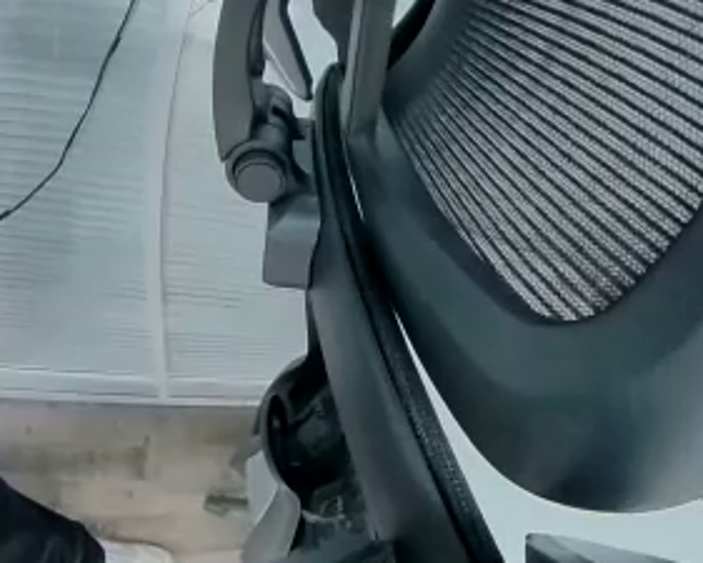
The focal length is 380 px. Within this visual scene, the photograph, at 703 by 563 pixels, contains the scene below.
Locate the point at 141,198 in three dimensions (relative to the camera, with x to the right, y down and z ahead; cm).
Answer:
(-44.3, -17.9, 80.3)

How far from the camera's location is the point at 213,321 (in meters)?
0.979

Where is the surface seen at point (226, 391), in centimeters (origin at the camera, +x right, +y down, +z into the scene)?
(-37.5, 30.8, 110.1)

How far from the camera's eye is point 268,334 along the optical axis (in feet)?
3.436

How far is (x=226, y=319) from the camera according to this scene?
0.986 metres

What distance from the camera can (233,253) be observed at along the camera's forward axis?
2.968ft

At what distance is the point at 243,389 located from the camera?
3.666 ft

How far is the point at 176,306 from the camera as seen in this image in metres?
0.932

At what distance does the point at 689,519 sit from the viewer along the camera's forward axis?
38.8 cm

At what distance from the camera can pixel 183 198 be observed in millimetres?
817

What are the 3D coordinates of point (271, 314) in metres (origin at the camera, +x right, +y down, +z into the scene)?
(-0.209, 0.081, 1.015)

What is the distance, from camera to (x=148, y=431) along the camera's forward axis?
40.67 inches
